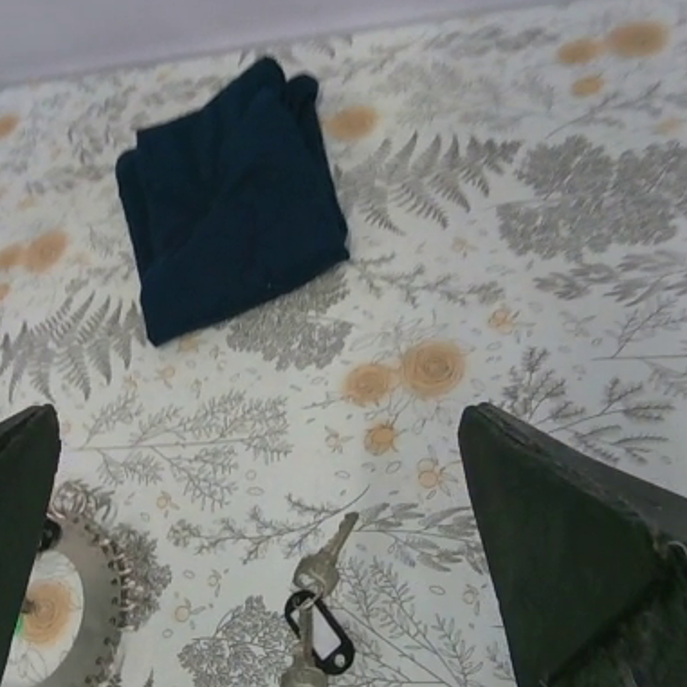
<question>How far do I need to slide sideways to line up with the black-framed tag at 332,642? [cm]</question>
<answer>right 3.7 cm</answer>
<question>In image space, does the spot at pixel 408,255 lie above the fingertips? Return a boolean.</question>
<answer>true</answer>
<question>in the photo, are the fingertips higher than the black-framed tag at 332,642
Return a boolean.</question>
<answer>true</answer>
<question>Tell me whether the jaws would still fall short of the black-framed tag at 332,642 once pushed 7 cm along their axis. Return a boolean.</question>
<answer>false</answer>
